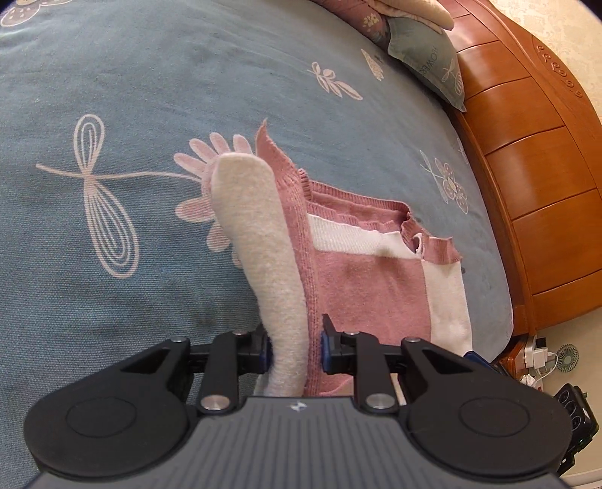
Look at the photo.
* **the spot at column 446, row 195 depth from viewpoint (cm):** 54.9
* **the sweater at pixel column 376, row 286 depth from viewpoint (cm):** 26.7
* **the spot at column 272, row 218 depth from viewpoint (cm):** 11.9
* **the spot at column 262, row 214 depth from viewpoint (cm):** 11.7
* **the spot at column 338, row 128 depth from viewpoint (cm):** 36.3
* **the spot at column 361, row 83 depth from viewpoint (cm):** 47.6
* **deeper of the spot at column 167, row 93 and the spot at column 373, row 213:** spot at column 373, row 213
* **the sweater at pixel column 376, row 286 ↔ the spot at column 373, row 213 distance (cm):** 10.6
